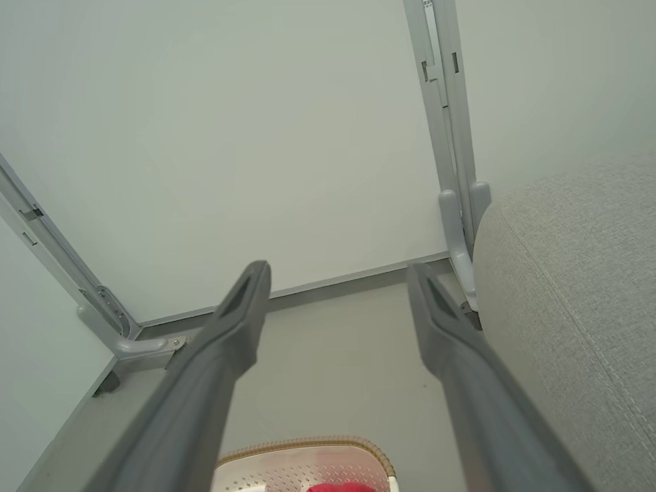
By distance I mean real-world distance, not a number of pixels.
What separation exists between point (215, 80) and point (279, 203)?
0.29 m

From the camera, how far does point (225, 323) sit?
8.5 cm

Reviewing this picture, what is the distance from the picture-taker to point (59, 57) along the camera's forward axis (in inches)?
27.88

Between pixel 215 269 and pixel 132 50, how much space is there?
52.8 centimetres

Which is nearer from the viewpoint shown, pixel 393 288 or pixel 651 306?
pixel 651 306

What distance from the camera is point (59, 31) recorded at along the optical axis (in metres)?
0.68

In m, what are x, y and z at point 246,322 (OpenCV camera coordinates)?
(-0.021, 0.019, 0.086)

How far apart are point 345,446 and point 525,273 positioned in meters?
0.34

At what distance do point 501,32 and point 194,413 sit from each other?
2.579 feet

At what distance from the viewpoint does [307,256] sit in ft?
2.97

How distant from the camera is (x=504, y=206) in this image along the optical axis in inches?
18.79

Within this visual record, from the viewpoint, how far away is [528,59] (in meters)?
0.65

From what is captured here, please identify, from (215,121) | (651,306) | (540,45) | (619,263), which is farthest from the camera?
(215,121)

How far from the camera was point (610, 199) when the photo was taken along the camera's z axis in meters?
0.36

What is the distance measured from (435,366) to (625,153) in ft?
1.71

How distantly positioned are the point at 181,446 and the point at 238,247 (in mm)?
877

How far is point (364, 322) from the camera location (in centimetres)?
87.3

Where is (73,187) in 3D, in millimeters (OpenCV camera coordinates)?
(-646, -149, 862)

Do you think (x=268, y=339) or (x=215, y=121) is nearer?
(x=215, y=121)

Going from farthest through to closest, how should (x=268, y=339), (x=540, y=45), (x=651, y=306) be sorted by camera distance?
(x=268, y=339)
(x=540, y=45)
(x=651, y=306)

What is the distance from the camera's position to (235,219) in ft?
2.85

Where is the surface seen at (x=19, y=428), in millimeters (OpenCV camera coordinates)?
(-668, 393, 678)
